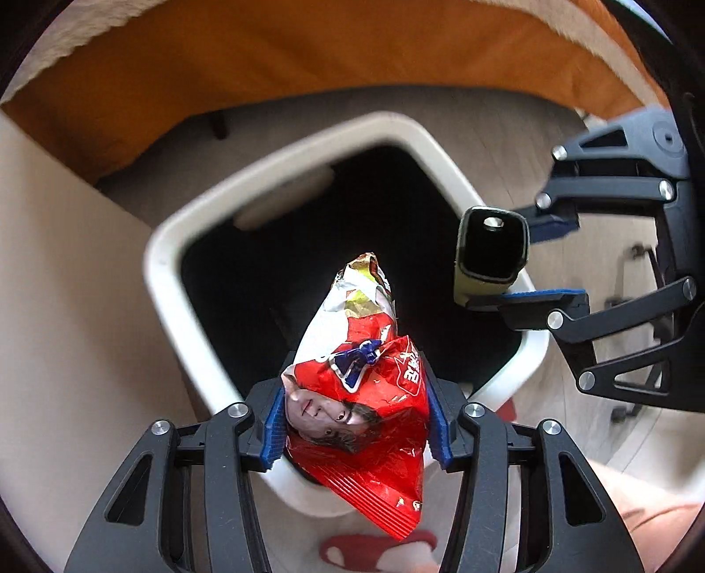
the spot at (220,499) depth estimate ... 4 cm
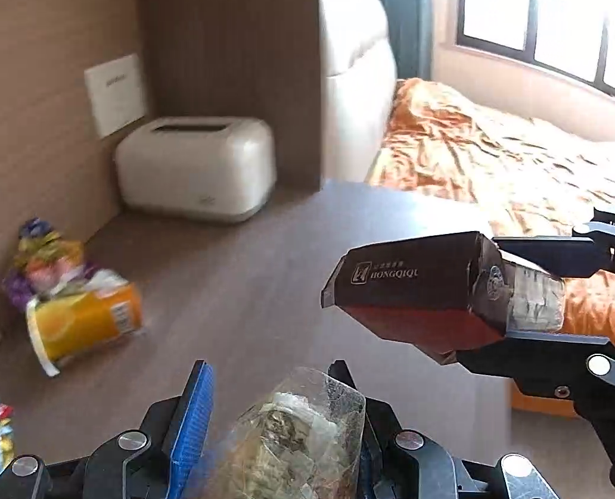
the spot at (413,127) depth estimate ... 141 cm
